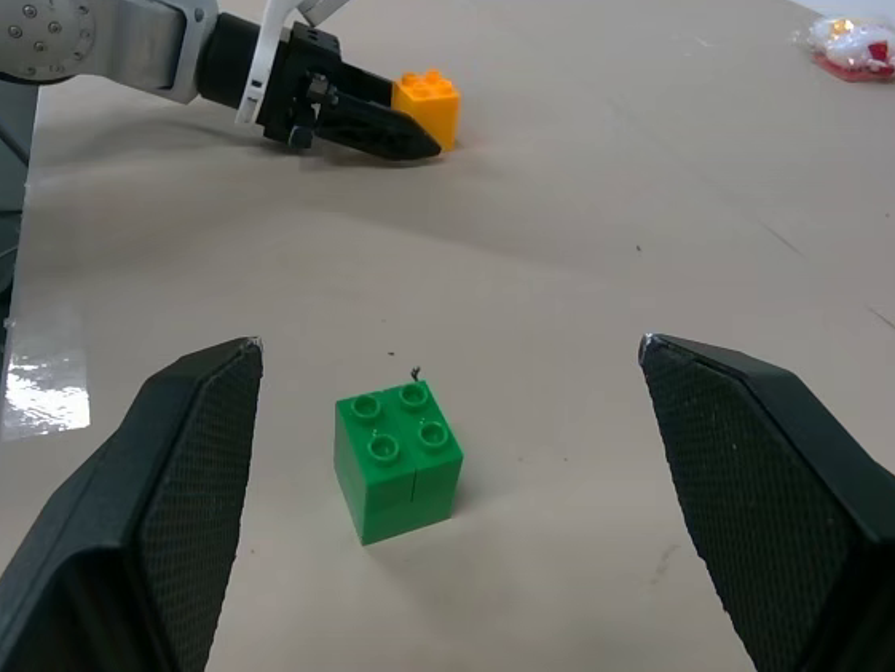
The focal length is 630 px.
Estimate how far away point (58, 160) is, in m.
0.351
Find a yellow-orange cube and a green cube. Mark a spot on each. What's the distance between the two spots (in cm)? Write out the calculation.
Yellow-orange cube: pixel (429, 106), depth ≈ 35.8 cm
Green cube: pixel (396, 465), depth ≈ 18.5 cm
Gap across the image ≈ 15.6 cm
Depth gap = 35.8 - 18.5 = 17.3 cm
Total distance = √(gap across the image² + depth gap²) = √(15.6² + 17.3²) = 23.3 cm
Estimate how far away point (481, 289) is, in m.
0.294
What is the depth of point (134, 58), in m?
0.322
